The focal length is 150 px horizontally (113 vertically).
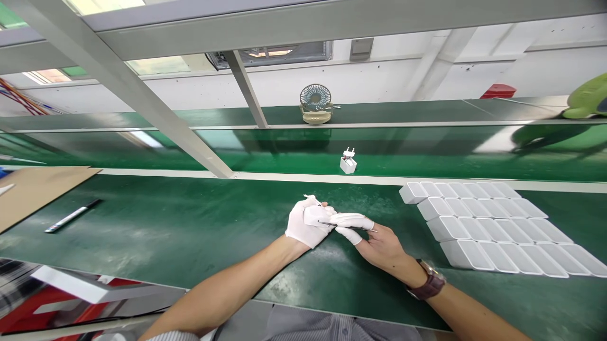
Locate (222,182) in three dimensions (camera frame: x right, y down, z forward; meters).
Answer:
(-0.295, 0.048, 0.526)

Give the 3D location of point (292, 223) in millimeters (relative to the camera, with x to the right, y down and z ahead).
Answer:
(-29, 143, 311)

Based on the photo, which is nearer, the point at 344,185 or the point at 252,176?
the point at 344,185

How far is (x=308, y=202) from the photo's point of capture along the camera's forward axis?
340 mm

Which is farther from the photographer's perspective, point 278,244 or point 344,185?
point 344,185

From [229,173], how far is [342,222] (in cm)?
44.8

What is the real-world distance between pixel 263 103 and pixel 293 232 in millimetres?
2627

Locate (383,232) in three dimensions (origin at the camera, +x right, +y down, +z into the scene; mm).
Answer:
(120, 123, 229)

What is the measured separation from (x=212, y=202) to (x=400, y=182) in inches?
23.51

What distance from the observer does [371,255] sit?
0.759ft

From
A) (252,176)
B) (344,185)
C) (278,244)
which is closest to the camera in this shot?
(278,244)

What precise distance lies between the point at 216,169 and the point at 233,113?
2.890 feet

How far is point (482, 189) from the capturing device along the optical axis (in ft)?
1.20

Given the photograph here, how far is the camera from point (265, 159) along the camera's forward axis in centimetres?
61.1

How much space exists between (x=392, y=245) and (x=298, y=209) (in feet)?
0.60

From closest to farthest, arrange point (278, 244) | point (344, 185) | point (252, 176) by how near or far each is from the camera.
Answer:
point (278, 244), point (344, 185), point (252, 176)

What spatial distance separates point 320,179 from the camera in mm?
503

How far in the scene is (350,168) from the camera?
0.48 metres

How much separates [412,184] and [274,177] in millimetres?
411

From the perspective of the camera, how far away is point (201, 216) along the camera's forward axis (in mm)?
423

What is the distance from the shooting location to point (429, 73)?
1.51 meters

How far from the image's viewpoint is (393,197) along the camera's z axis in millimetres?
424
